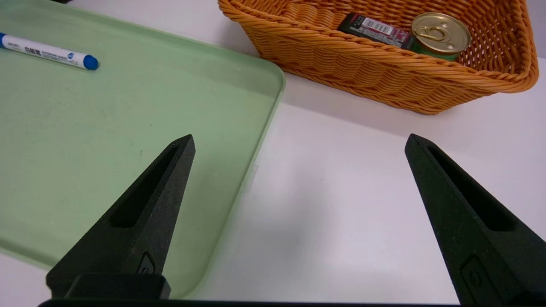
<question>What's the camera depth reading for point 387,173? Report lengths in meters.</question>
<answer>0.275m.</answer>
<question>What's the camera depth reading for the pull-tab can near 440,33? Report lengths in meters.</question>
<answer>0.314m.</answer>
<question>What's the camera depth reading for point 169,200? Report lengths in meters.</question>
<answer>0.092m.</answer>
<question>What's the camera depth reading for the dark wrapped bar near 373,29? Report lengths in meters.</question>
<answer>0.297m.</answer>
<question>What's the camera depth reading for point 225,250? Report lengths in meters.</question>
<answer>0.229m.</answer>
